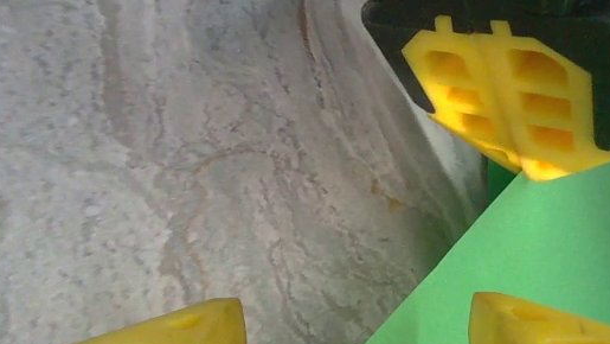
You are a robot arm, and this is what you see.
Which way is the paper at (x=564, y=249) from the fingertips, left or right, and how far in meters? right: 0.063 m
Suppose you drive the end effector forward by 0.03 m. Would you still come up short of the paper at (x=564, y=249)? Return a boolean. true
